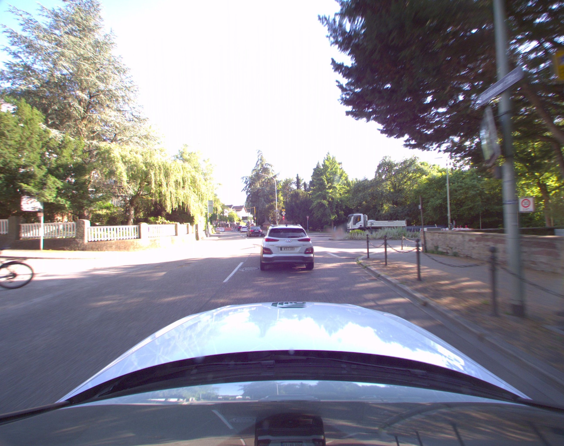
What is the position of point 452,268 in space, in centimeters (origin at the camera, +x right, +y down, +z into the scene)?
(497, 137, 629)

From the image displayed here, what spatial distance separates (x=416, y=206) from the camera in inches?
1241

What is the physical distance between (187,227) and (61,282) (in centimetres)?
1376

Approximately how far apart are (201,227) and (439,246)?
85.5 ft

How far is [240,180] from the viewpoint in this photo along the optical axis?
212 feet

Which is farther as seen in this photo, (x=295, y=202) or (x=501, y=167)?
(x=295, y=202)

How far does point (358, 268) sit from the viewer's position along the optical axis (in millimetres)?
7146

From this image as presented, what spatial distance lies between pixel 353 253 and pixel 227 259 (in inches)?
264

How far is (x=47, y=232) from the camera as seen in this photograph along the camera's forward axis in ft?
39.1

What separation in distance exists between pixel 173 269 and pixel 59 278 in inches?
115

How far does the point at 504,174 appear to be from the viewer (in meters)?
3.28

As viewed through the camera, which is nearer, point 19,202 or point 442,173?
point 19,202

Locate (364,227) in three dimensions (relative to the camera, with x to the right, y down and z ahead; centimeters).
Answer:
(900, 66, 2424)

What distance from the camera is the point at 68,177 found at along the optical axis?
12520mm

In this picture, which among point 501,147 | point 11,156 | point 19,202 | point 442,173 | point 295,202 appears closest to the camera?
point 501,147

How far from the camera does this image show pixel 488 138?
317 centimetres

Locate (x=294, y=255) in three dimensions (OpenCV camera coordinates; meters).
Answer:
(0.27, 1.01, 6.40)

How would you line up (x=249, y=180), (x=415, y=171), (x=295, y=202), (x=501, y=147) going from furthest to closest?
1. (x=249, y=180)
2. (x=295, y=202)
3. (x=415, y=171)
4. (x=501, y=147)

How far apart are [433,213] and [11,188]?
124 feet

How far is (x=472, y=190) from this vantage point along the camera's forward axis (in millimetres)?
24642

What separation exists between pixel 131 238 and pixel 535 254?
18032 millimetres

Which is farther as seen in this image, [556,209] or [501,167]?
[556,209]

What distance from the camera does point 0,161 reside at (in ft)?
34.0
